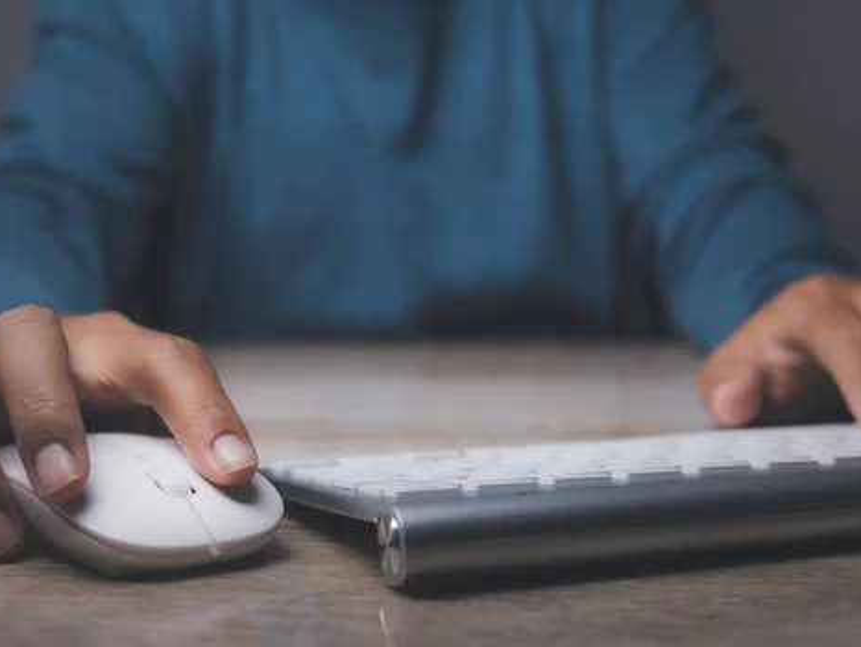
the white computer mouse depth (from camera): 56.0cm
the spot at (x=545, y=538) depth (from camera): 54.5cm
the spot at (x=721, y=483) depth (from camera): 57.3cm
the spot at (x=834, y=531) depth (from camera): 58.5cm
the spot at (x=47, y=468) depth (from camera): 57.0cm
distance between the white computer mouse at (x=146, y=511) and the spot at (x=545, y=538): 11.7cm
